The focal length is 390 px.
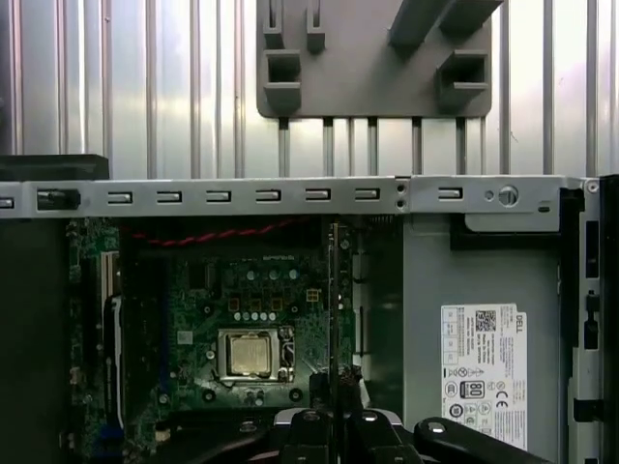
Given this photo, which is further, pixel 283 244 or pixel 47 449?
pixel 47 449

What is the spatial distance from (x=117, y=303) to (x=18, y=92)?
0.746 feet

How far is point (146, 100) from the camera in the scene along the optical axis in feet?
1.108

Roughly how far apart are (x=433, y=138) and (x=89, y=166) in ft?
0.890

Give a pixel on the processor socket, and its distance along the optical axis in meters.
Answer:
(249, 352), 0.325 meters

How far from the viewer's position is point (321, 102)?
0.335 metres

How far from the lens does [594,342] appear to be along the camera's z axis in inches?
7.00

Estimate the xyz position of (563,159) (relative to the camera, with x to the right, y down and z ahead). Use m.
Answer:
(0.229, -0.069, 0.340)

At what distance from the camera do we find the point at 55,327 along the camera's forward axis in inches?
12.48

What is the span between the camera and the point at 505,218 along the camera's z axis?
0.174 meters

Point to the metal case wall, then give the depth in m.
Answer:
(289, 194), 0.171 m

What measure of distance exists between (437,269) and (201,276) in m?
0.210

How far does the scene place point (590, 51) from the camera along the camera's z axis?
0.340m

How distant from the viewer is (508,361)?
0.616ft

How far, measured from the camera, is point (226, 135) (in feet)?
1.111

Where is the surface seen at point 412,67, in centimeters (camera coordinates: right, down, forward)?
(9.1, -14.9, 33.4)

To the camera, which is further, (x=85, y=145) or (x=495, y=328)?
(x=85, y=145)

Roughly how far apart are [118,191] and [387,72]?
0.843 ft

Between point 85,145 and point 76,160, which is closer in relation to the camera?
point 76,160
